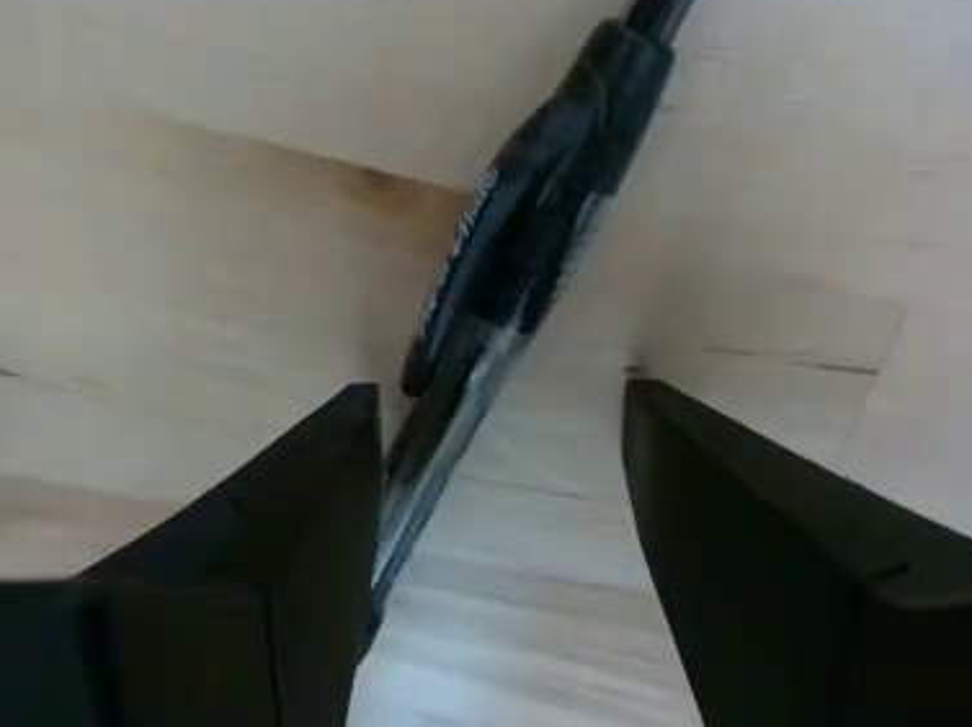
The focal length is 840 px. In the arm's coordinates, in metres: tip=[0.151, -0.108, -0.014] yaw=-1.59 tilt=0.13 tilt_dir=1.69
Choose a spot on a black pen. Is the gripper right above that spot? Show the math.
Black pen: at (542, 215)
Where the gripper would land: (498, 417)
Gap right in the picture ≈ 0.004 m
Gap up in the picture ≈ 0.028 m
Picture right, in the arm's axes = (cos(yaw), sin(yaw)) = (cos(-1.59), sin(-1.59)) = (-0.019, -1.000)
Picture up, in the arm's axes = (-sin(yaw), cos(yaw)) = (1.000, -0.019)
Move = gap right × picture right + gap up × picture up = 0.004 × (-0.019, -1.000) + 0.028 × (1.000, -0.019) = (0.028, -0.005) m
Target = tip + move = (0.151, -0.108) + (0.028, -0.005) = (0.179, -0.113) m
Distance to move = √(0.028² + (-0.005)²) = 0.028 m
Lined up (within 0.02 m)? 0.028 ≥ 0.02, so no
